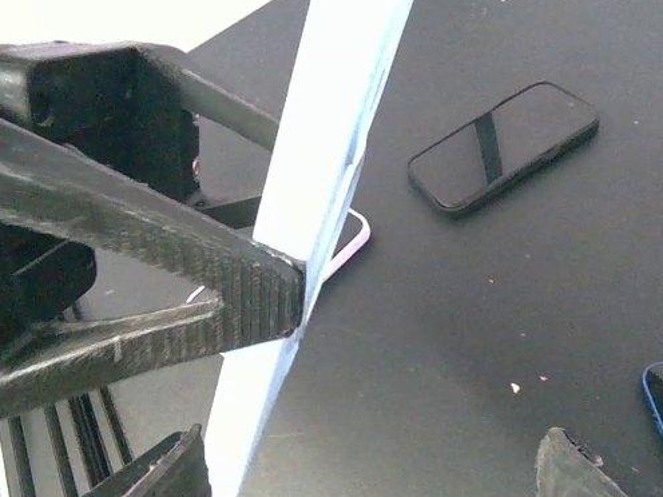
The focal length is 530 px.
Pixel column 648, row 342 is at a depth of 11.9 inches.
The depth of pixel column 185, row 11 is 28.7 inches.
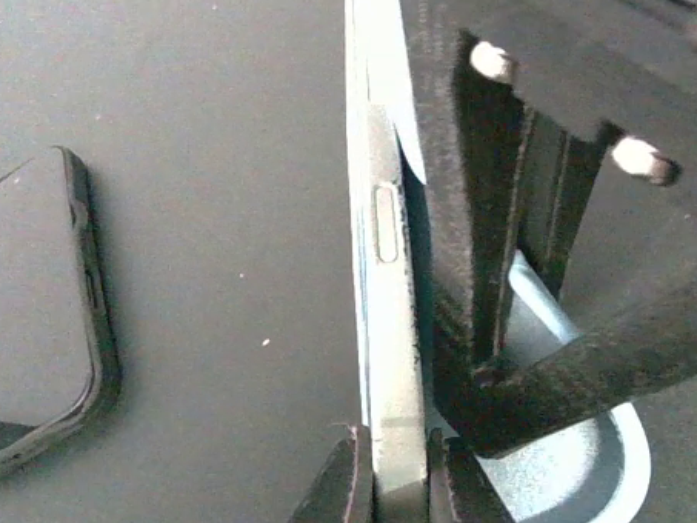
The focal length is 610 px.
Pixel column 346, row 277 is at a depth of 8.4 inches.
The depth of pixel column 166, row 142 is 11.6 inches.
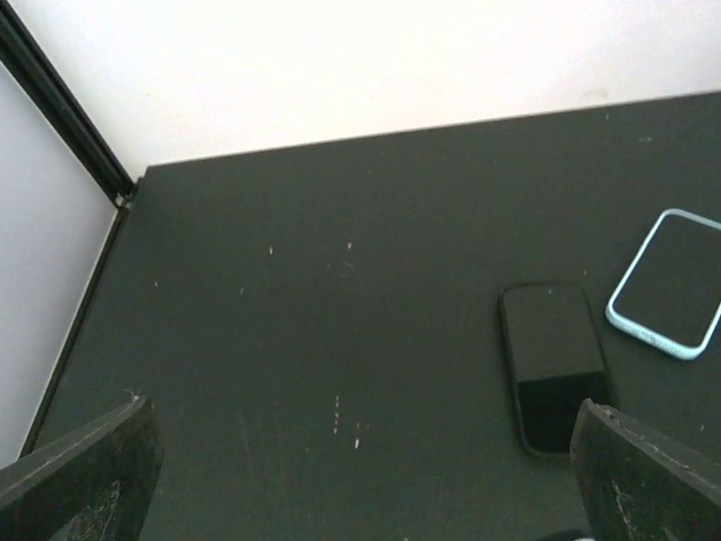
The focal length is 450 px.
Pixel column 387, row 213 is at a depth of 19.7 inches.
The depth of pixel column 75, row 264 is 21.0 inches.
